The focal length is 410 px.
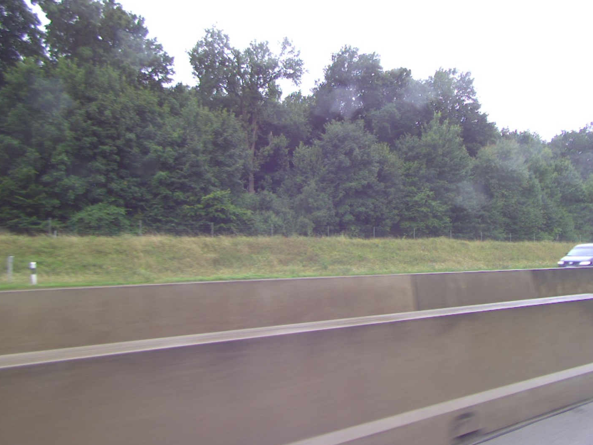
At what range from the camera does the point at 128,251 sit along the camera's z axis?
2521 centimetres

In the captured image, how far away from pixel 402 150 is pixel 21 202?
43450mm

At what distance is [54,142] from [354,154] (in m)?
29.6

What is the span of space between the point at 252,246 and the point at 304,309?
2393 centimetres

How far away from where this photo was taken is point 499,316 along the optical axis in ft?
11.2

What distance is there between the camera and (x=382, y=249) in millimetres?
34247

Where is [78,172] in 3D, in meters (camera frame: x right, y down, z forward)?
(-17.85, -3.95, 34.30)

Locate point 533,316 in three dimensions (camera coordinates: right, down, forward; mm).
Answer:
(2126, 805, 3651)

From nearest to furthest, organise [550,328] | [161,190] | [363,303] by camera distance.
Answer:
[550,328] → [363,303] → [161,190]

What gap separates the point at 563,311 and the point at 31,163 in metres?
36.1

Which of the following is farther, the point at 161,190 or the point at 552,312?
the point at 161,190

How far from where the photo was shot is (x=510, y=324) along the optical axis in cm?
347

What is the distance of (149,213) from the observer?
3545 cm

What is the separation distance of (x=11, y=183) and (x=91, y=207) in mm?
5515

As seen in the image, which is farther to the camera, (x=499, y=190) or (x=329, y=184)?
(x=499, y=190)

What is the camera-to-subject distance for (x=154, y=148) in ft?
120

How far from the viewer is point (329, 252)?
3147cm

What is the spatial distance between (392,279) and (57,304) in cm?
467

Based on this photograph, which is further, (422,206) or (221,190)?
(422,206)

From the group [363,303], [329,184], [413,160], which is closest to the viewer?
[363,303]

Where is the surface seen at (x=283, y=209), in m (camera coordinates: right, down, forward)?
(-1.42, -1.32, 44.64)

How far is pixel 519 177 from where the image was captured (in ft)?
194

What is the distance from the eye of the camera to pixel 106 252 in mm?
24334
